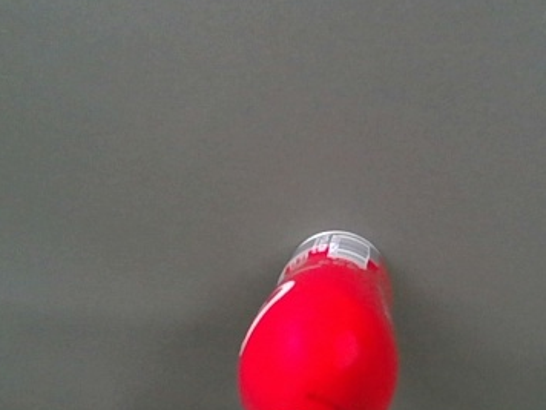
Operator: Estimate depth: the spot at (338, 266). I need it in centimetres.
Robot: 22 cm.
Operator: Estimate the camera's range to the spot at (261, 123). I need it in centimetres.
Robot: 28 cm.
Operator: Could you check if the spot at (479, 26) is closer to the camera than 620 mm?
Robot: Yes.
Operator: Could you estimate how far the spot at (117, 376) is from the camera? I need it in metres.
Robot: 0.31 m.
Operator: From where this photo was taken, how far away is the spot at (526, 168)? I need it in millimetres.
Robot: 271 mm.
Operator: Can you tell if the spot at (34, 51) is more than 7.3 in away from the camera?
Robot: Yes.
